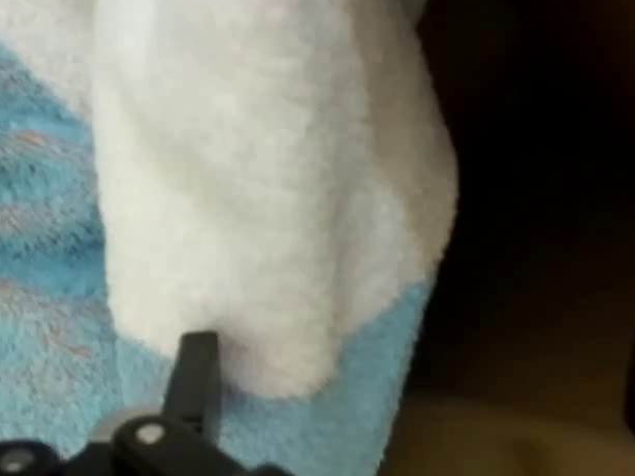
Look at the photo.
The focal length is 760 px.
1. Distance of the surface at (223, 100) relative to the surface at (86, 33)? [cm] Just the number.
6.2
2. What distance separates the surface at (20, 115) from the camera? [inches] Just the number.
7.5
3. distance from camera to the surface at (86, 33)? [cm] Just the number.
18.9
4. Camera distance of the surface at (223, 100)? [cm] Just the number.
14.7
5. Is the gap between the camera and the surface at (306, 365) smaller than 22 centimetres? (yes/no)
Yes
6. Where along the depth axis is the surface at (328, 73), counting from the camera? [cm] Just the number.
14.6
